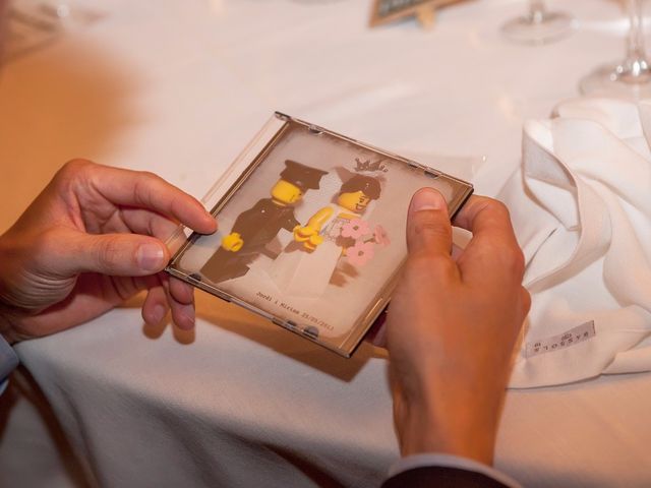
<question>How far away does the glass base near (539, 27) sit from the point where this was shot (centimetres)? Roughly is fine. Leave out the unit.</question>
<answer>132</answer>
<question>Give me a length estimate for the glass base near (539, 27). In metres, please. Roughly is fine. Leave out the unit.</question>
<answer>0.07</answer>
